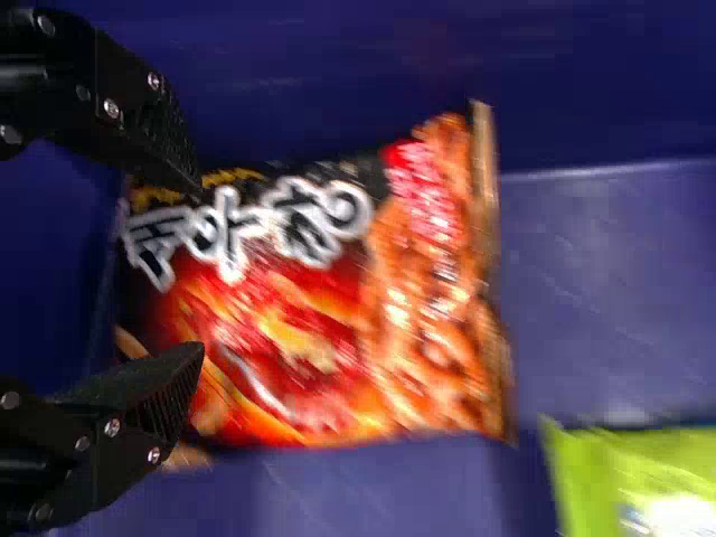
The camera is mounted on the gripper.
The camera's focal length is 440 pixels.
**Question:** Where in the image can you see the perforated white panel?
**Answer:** I can't spot any perforated white panel.

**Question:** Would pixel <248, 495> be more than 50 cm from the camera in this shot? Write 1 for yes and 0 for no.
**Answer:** 0

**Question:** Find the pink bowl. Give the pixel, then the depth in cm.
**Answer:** This photo doesn't show any pink bowl.

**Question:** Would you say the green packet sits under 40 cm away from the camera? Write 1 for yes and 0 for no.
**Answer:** 1

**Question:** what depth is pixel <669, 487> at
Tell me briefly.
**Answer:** Looks like 17.1 cm.

